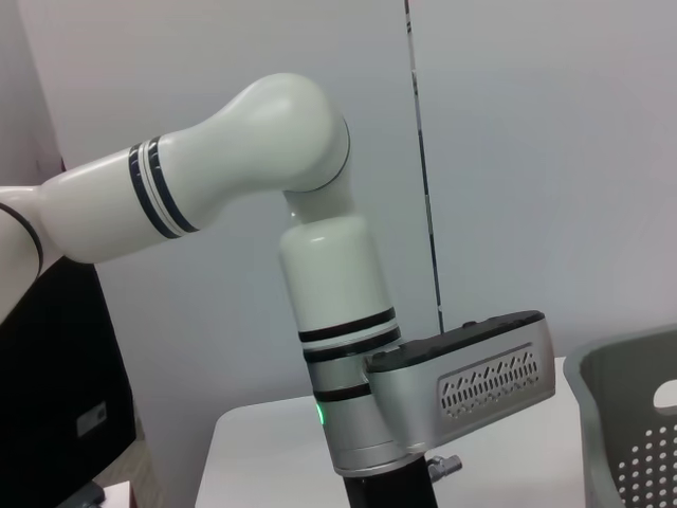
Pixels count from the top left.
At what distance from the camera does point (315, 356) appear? 39.5 centimetres
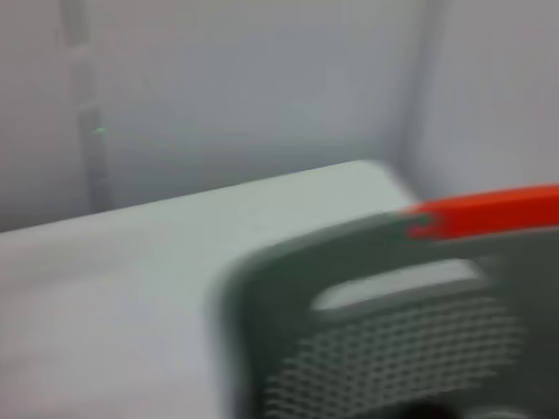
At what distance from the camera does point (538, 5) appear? 56.0 centimetres
